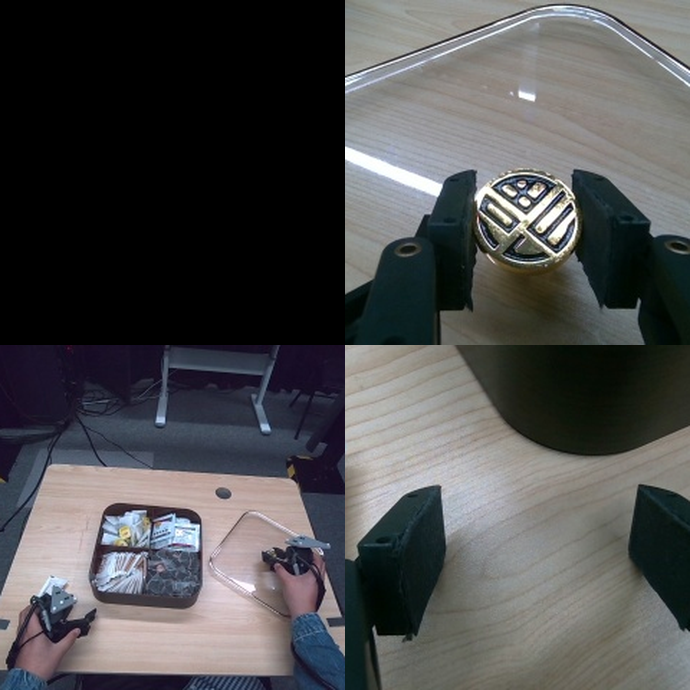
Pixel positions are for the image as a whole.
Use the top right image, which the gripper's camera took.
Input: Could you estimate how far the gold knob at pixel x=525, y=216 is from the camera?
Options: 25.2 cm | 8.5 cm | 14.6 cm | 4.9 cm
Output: 8.5 cm
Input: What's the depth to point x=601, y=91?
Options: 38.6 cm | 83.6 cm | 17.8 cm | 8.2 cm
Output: 17.8 cm
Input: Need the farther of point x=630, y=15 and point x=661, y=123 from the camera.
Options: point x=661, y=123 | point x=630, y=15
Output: point x=630, y=15
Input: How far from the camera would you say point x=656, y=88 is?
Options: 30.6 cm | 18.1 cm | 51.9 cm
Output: 18.1 cm
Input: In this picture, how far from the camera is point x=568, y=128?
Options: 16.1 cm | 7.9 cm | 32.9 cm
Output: 16.1 cm
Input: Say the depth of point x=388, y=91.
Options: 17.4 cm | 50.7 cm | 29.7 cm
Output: 17.4 cm
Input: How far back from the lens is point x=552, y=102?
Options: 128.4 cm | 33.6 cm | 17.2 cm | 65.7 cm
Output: 17.2 cm
